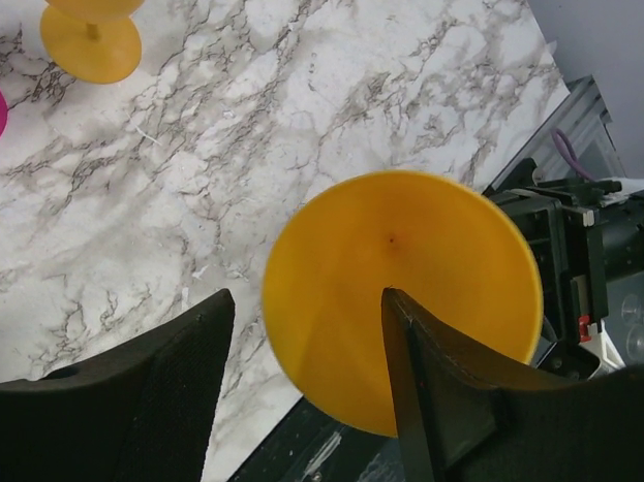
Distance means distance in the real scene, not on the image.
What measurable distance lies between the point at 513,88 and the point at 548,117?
0.09 m

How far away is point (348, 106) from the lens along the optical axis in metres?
0.46

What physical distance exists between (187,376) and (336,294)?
0.08m

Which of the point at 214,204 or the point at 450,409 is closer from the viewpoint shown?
the point at 450,409

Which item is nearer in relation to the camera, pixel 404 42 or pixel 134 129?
pixel 134 129

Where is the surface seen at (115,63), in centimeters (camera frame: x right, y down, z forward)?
(-17.9, -15.4, 35.2)

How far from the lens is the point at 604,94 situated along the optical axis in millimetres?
667

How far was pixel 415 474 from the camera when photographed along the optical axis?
3.80 inches

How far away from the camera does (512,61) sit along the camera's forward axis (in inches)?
23.15

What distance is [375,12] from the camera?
0.48 m

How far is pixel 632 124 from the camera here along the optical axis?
66.7 centimetres

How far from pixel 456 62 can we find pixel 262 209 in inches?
13.33

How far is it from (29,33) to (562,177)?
699 mm

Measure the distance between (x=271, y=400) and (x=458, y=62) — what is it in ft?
1.59

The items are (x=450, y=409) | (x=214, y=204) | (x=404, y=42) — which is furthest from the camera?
(x=404, y=42)

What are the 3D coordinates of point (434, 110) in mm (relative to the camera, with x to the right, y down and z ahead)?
(145, -168, 521)

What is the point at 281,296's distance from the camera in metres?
0.13

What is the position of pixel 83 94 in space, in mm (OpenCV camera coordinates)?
(-202, -124, 344)

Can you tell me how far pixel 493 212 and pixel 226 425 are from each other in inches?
14.74

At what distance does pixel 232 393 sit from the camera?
1.323ft

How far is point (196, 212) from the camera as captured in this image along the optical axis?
0.39 m

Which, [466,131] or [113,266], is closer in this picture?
[113,266]

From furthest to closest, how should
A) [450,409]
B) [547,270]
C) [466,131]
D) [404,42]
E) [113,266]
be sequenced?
[466,131]
[404,42]
[113,266]
[547,270]
[450,409]
